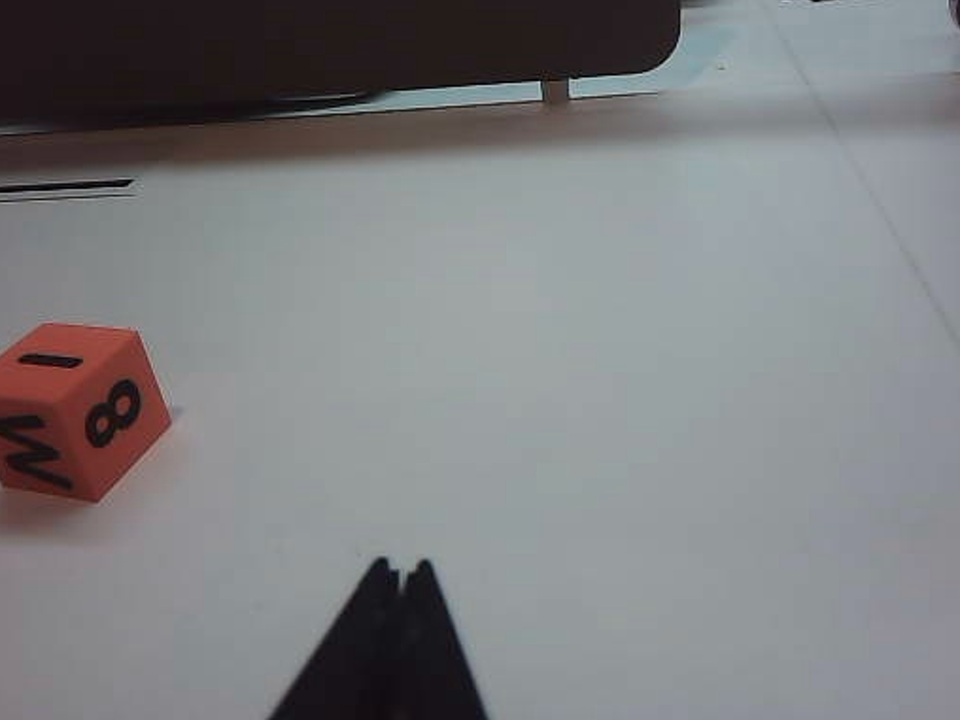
Q1. How far are the fingers' ends from the orange block?
A1. 28.2 centimetres

